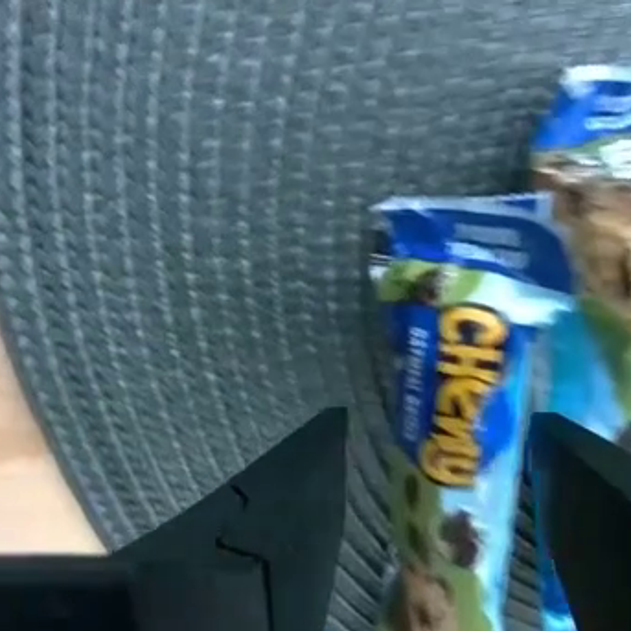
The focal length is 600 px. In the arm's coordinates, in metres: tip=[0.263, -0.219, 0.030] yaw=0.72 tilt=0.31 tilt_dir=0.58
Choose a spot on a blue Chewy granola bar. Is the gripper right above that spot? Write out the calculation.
Blue Chewy granola bar: at (451, 458)
Going straight down, the gripper lands at: (451, 440)
Offset right in the picture ≈ -0.001 m
Offset up in the picture ≈ -0.002 m
Picture right, in the arm's axes = (cos(yaw), sin(yaw)) = (cos(0.72), sin(0.72)) = (0.752, 0.659)
Picture up, in the arm's axes = (-sin(yaw), cos(yaw)) = (-0.659, 0.752)
Move = offset right × picture right + offset up × picture up = -0.001 × (0.752, 0.659) + (-0.002) × (-0.659, 0.752) = (0.001, -0.002) m
Goal = tip + move = (0.263, -0.219) + (0.001, -0.002) = (0.264, -0.221) m
Length of the move = √(0.001² + (-0.002)²) = 0.002 m
Lined up (within 0.02 m)? 0.002 < 0.02, so yes
